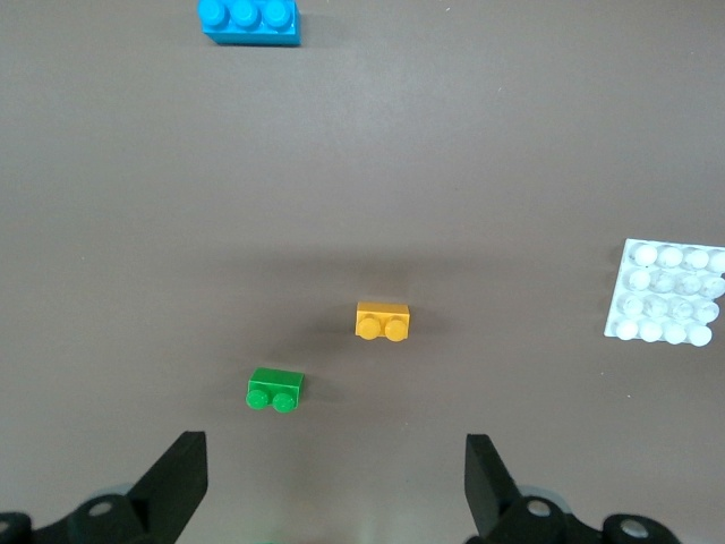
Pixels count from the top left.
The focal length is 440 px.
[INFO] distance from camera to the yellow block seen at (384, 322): 51.9 cm
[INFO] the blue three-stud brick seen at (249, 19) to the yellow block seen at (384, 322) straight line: 34.8 cm
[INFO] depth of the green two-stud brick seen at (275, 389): 53.7 cm
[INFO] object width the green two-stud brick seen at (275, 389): 6.6 cm
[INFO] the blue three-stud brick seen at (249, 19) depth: 42.8 cm
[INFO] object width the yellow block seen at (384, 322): 4.2 cm
